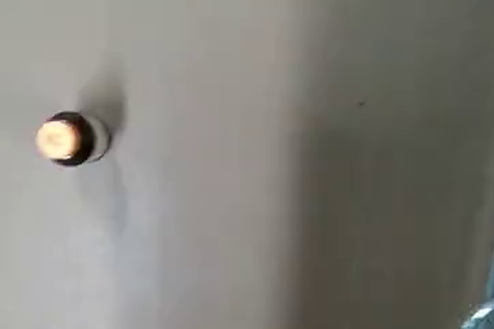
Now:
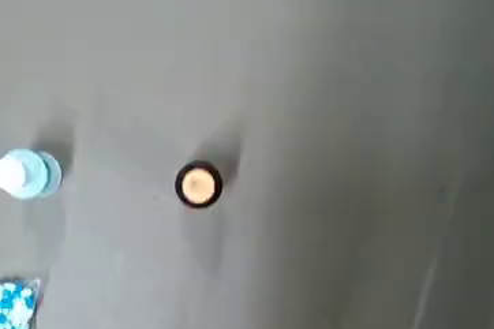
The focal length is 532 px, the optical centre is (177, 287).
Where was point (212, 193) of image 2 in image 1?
[75, 146]
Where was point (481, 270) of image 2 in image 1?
[419, 190]
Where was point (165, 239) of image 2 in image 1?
[61, 205]
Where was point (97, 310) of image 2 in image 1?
[6, 291]
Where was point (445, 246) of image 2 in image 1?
[373, 167]
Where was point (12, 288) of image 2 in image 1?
out of view
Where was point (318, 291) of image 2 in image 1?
[237, 239]
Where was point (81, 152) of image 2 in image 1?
out of view
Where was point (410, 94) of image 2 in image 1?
out of view
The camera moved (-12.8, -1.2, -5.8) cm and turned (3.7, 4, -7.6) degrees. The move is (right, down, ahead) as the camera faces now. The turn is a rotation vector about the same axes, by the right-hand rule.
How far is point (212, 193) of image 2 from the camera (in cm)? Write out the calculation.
In image 1: (75, 146)
Lens distortion: small
Without the rotation = (75, 146) rotated by (-3.7, -4, 7.6) degrees = (55, 166)
Parallax in x = 55 - 212 = -157 px
Pixels from centre = 55 - 177 = -122 px
Depth = (focal length × move right - pixels from centre × move ahead) / parallax = (532 × (-12.8) - (-122) × (-5.8)) / (-157) = (-6809.6 - 707.6) / (-157) = -7517.2 / (-157) = 47.9 cm
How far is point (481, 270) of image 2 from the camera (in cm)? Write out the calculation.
In image 1: (419, 190)
Lens distortion: small
Without the rotation = (419, 190) rotated by (-3.7, -4, 7.6) degrees = (382, 256)
Parallax in x = 382 - 481 = -99 px
Pixels from centre = 382 - 177 = 205 px
Depth = (focal length × move right - pixels from centre × move ahead) / parallax = (532 × (-12.8) - 205 × (-5.8)) / (-99) = (-6809.6 - (-1189)) / (-99) = -5620.6 / (-99) = 56.8 cm
